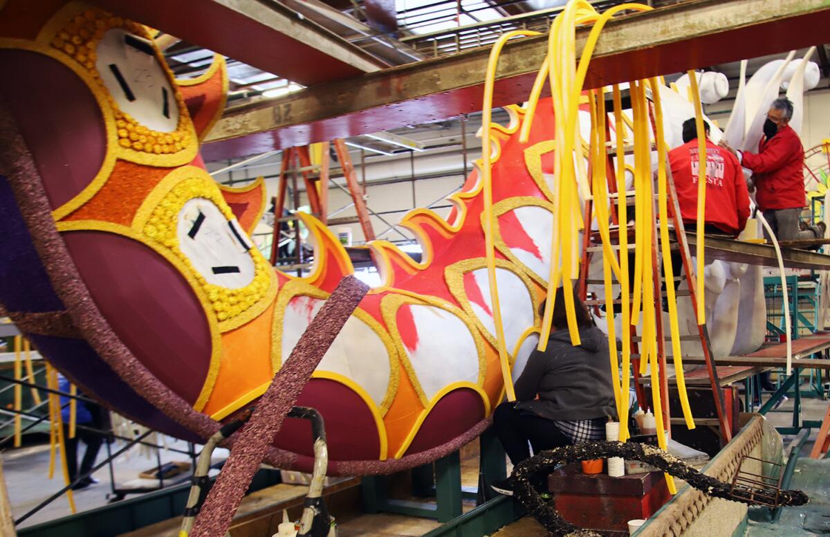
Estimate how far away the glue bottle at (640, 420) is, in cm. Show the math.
Edge pixels: (640, 408), (639, 433)
Real size ≈ 12.8 cm
Apparent size = √((640 − 639)² + (433 − 408)²) = 25 px
Focal length ≈ 750 px
Distance = focal length × real size ÷ apparent size = 750 × 12.8 ÷ 25 = 384.0 cm
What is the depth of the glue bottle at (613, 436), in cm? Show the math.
Edge pixels: (614, 421), (616, 477)
Real size ≈ 25.4 cm
Apparent size = √((616 − 614)² + (477 − 421)²) = 56 px
Distance = focal length × real size ÷ apparent size = 750 × 25.4 ÷ 56 = 340.2 cm
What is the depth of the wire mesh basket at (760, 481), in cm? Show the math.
Edge pixels: (754, 457), (754, 506)
Real size ≈ 17.1 cm
Apparent size = 506 − 457 = 49 px
Distance = focal length × real size ÷ apparent size = 750 × 17.1 ÷ 49 = 261.7 cm
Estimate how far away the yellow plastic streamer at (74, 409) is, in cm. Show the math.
Edge pixels: (73, 385), (71, 437)
Real size ≈ 30.0 cm
Apparent size = √((73 − 71)² + (437 − 385)²) = 52 px
Distance = focal length × real size ÷ apparent size = 750 × 30.0 ÷ 52 = 432.7 cm
